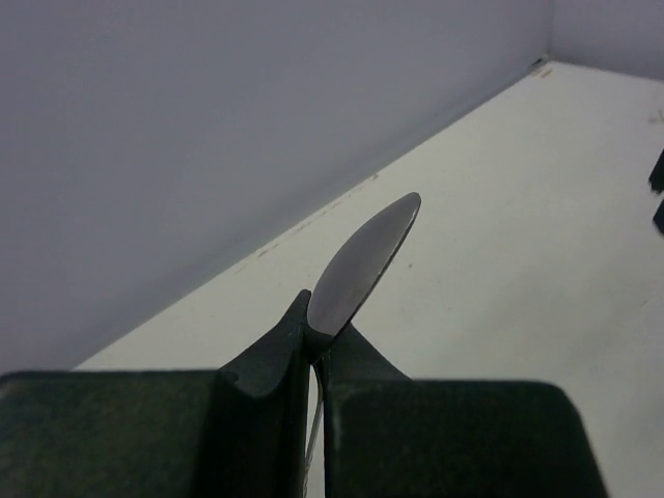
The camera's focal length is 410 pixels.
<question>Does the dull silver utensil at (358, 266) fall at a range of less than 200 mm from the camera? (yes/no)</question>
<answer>yes</answer>
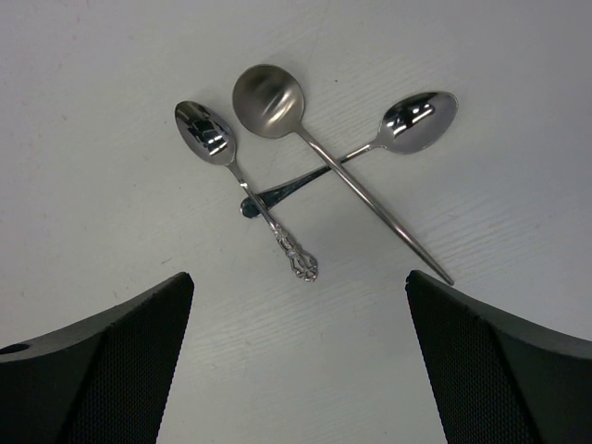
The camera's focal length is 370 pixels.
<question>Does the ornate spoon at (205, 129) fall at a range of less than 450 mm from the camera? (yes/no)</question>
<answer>yes</answer>
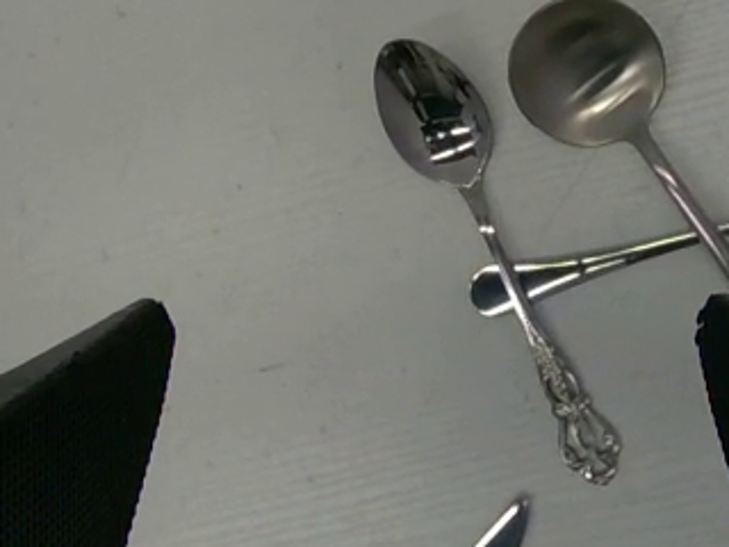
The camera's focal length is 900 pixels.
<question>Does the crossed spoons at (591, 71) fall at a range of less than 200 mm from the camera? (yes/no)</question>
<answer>no</answer>
